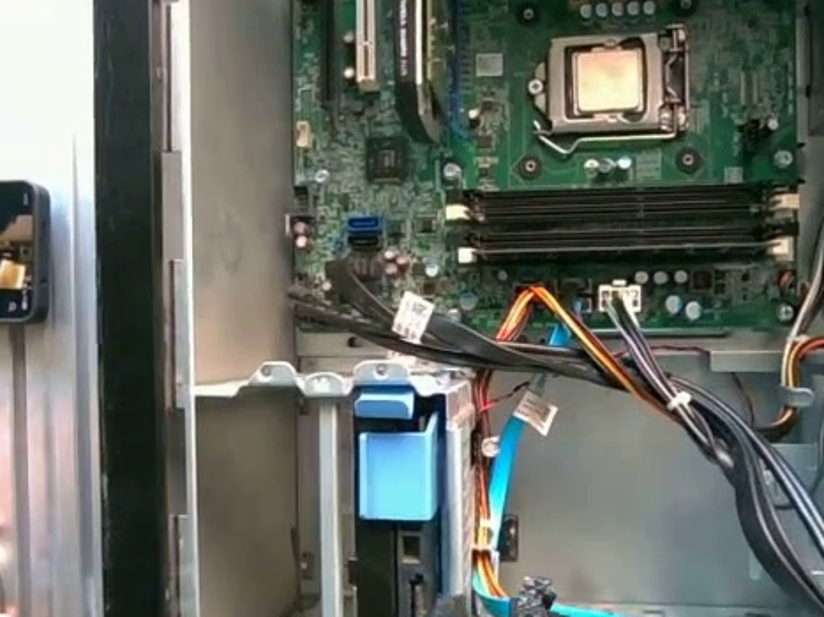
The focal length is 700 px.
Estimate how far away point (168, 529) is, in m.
0.205
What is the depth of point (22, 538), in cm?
39.8
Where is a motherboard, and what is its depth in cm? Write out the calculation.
Location: (554, 104)
Edge pixels: (295, 127), (796, 127)
Size in pixels = 796 - 295 = 501 px
Physical size ≈ 24.2 cm
Depth = focal length · physical size / size in pixels = 700 · 24.2 / 501 = 33.8 cm
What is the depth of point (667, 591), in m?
0.355
